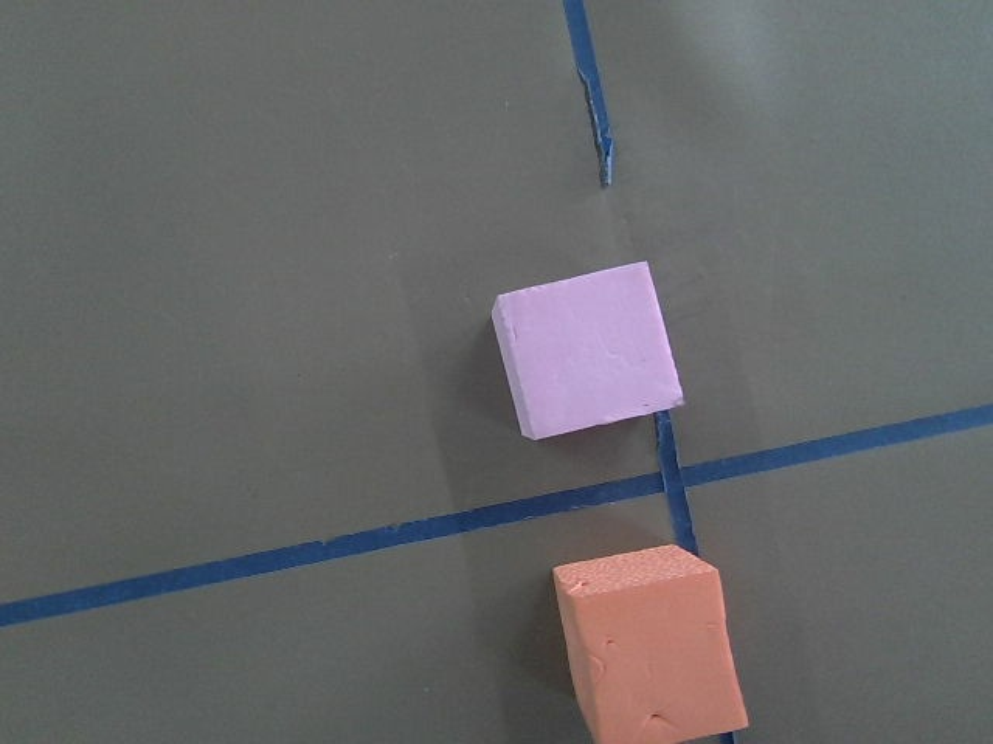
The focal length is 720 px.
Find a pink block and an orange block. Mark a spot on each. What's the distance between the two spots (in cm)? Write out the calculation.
Pink block: at (590, 347), depth ≈ 28.5 cm
Orange block: at (647, 644), depth ≈ 27.9 cm
Difference across the image ≈ 11.7 cm
Depth difference = 28.5 − 27.9 = 0.6 cm
Straight-line distance = √(difference across the image² + depth difference²) = √(11.7² + 0.6²) = 11.7 cm
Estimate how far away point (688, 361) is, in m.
0.348
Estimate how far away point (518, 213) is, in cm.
34.7
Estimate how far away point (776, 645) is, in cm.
34.2
